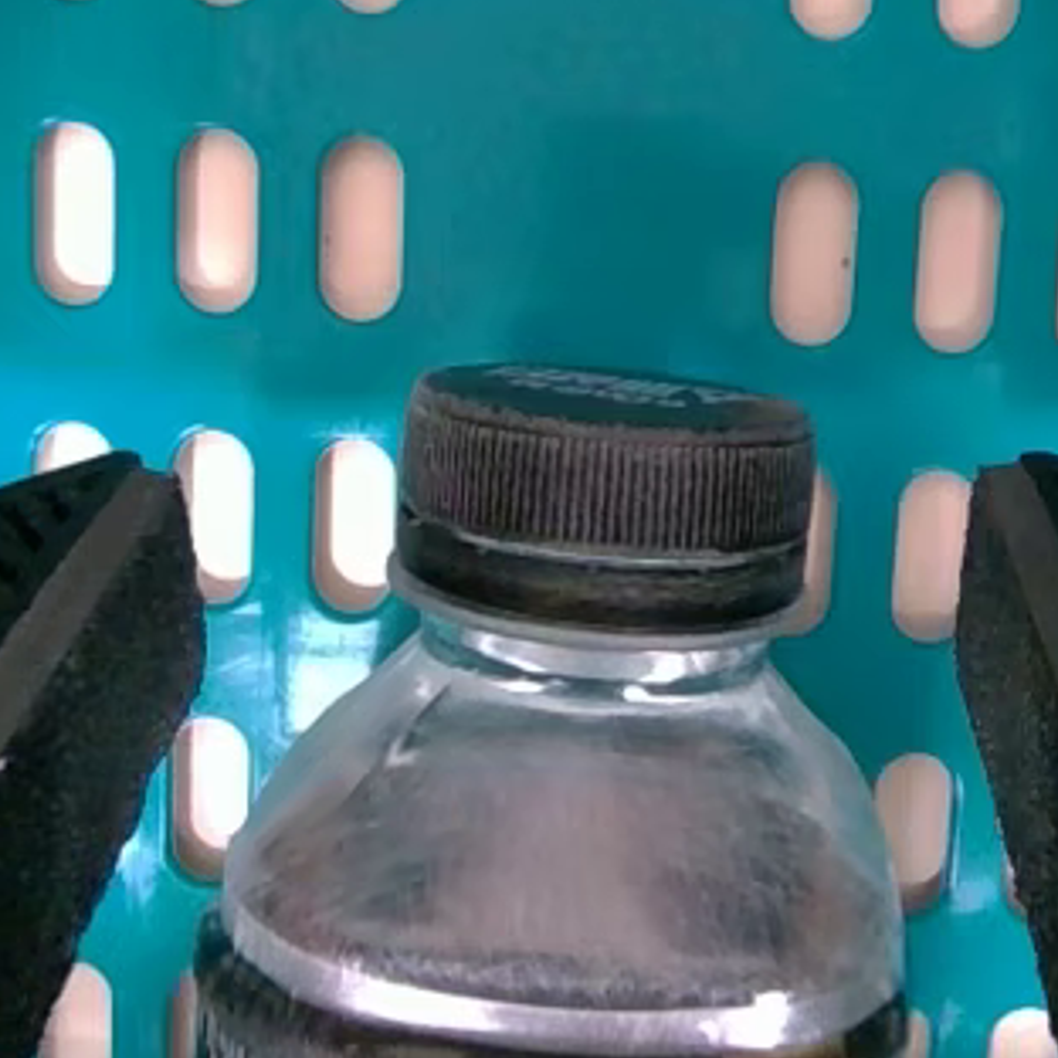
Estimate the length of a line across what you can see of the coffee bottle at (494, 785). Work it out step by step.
True span ~ 5.8 cm
Endpoints: (266, 785), (863, 785)
Span in pixels = 863 - 266 = 597 px
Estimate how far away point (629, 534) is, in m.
0.112
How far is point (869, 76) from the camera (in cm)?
16.3
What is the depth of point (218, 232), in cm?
16.4
